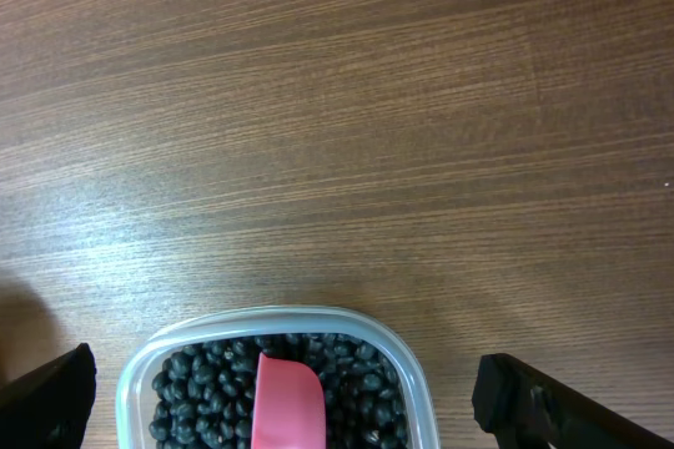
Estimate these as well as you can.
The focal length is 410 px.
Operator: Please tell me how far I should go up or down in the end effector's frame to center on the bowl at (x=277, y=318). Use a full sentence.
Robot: For the arm to point straight at the bowl at (x=277, y=318), its up/down shift in the gripper's own frame is 2 inches down.
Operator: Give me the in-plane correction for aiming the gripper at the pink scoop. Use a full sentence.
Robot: To aim the arm at the pink scoop, jog it 0 inches to the left and 4 inches down.
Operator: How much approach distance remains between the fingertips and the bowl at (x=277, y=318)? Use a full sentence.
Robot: Counting only the direction the gripper points, the bowl at (x=277, y=318) is ahead of the jaw tips by 3 inches.
